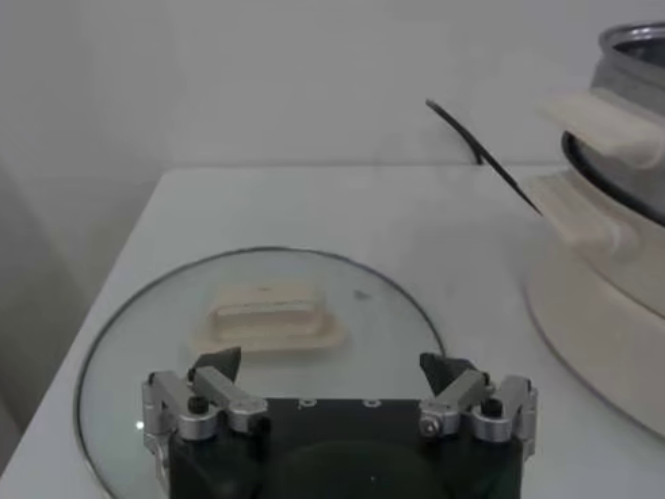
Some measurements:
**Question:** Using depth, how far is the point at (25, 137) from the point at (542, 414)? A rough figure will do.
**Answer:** 26 inches

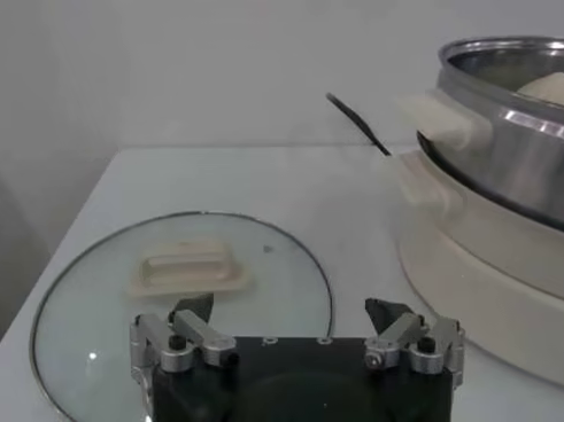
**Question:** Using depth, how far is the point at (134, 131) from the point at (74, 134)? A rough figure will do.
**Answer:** 4 inches

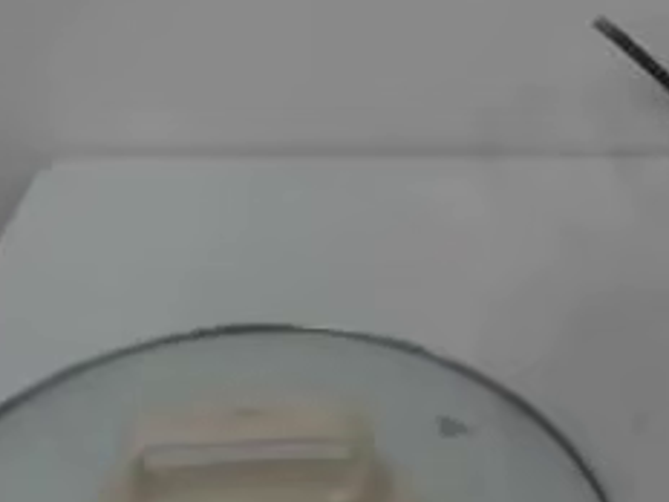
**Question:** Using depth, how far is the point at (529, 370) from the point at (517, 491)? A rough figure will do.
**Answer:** 3 inches

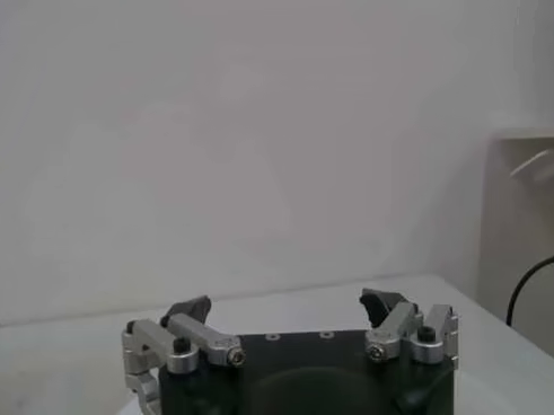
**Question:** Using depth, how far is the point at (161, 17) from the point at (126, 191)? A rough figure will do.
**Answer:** 10 inches

